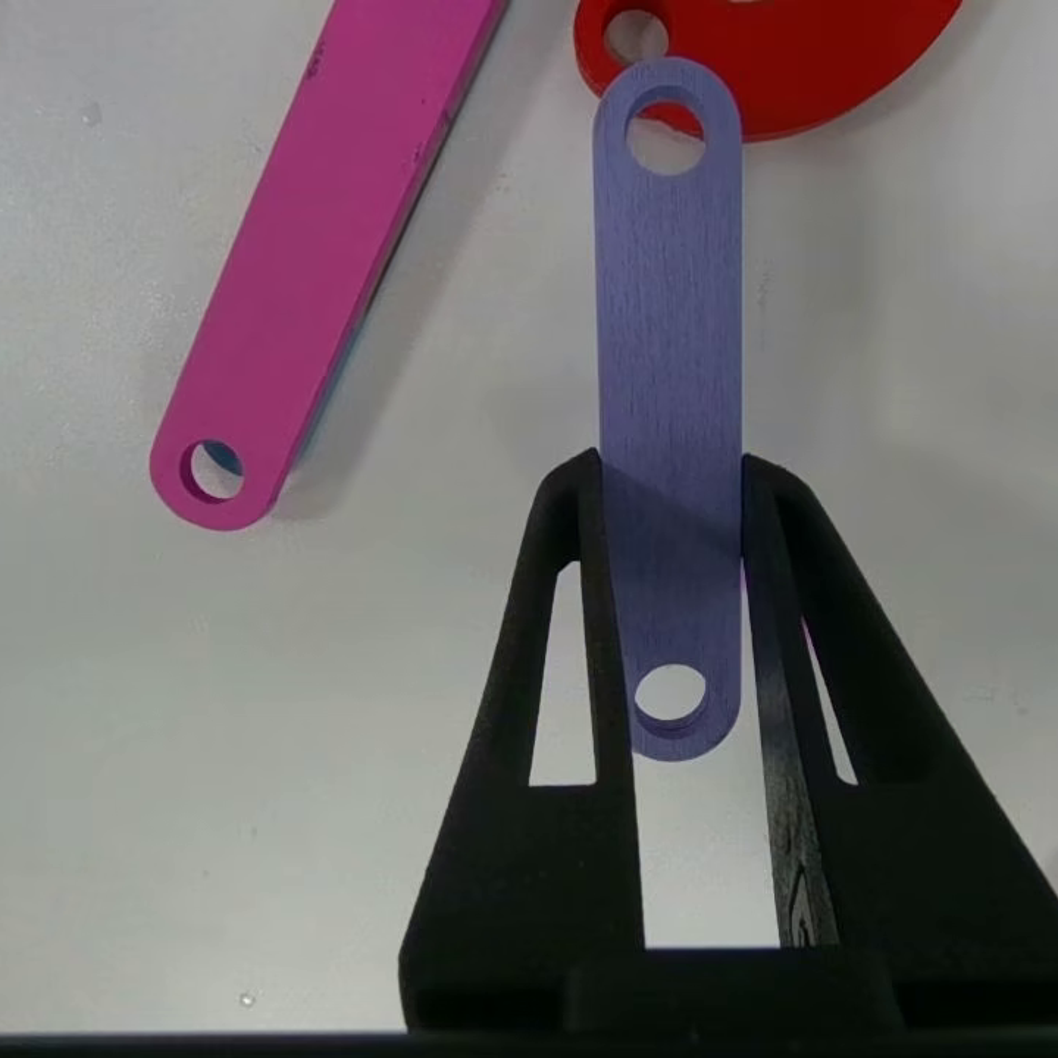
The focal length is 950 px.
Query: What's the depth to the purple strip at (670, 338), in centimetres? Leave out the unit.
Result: 11.8
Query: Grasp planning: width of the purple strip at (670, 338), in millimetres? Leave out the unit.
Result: 18
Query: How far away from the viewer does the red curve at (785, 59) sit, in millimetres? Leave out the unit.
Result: 135
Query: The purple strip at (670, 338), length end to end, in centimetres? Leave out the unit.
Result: 8.9
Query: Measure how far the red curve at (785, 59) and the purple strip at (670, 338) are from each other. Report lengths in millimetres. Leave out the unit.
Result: 50
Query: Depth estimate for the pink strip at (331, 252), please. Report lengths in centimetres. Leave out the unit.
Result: 13.6
